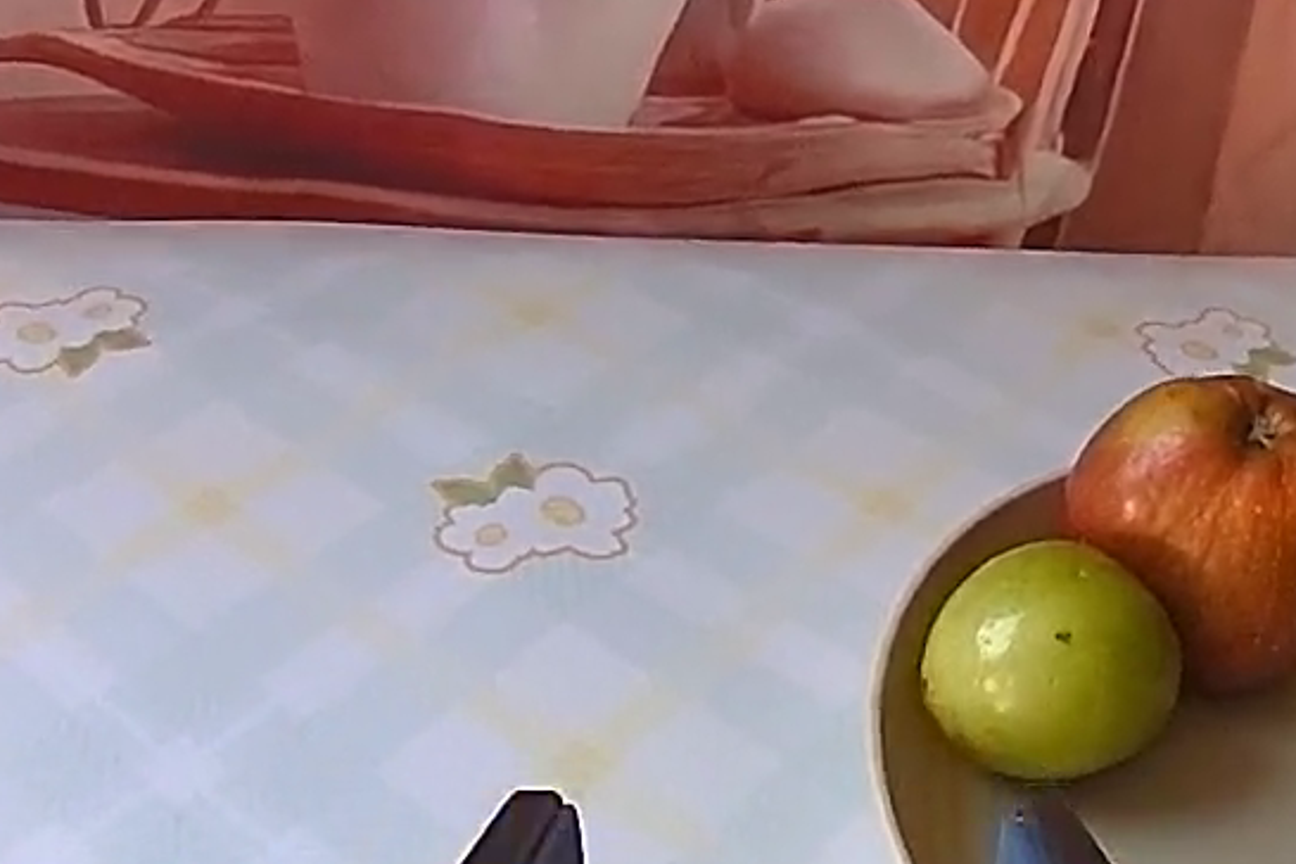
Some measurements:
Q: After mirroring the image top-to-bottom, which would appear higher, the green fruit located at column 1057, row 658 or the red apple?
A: The green fruit
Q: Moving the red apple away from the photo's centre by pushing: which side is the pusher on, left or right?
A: Left
